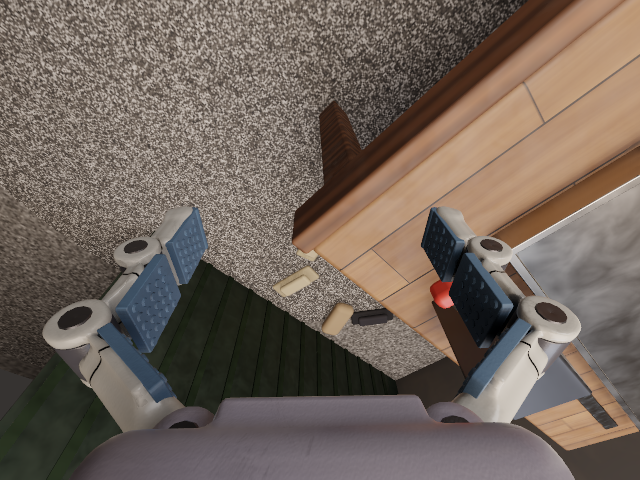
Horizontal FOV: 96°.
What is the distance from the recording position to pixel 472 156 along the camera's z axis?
1.012ft

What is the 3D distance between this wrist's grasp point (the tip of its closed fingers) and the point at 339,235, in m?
0.226

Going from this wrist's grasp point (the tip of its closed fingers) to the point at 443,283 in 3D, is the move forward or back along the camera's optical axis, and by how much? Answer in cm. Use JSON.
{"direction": "forward", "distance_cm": 16.3}

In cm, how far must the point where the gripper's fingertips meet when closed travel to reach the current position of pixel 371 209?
21.6

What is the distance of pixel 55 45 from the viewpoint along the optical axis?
2.683 ft

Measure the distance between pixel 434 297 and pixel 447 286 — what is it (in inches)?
0.69

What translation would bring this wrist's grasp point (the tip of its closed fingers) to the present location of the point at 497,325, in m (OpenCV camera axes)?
(0.058, 0.034, -0.048)

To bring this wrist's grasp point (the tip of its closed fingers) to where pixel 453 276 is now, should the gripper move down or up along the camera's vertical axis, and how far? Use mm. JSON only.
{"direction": "down", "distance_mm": 22}

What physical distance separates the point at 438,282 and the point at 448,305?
2.5cm

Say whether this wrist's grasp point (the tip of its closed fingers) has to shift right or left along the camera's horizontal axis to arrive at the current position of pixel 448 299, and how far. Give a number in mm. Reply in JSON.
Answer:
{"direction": "right", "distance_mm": 133}

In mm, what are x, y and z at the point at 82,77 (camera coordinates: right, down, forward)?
(-711, -486, 865)

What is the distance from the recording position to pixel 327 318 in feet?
4.840

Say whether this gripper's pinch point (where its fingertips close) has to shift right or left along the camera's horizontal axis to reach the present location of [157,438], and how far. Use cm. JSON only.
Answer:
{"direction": "left", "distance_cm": 2.3}

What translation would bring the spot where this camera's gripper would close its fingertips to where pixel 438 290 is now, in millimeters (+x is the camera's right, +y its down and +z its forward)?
(126, 60, 163)

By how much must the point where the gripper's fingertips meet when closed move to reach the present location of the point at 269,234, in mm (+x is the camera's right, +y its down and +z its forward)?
(-209, -16, 1067)

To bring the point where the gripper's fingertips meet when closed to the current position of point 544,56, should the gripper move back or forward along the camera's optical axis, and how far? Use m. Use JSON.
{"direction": "forward", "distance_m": 0.117}

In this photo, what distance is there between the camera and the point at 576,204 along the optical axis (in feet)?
1.033

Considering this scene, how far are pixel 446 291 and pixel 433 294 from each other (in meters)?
0.015

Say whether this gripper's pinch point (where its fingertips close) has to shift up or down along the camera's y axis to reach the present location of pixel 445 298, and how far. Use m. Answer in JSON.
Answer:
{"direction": "down", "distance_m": 0.067}

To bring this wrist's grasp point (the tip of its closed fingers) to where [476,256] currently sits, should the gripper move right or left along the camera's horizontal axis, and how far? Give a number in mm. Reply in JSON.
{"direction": "right", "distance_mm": 60}
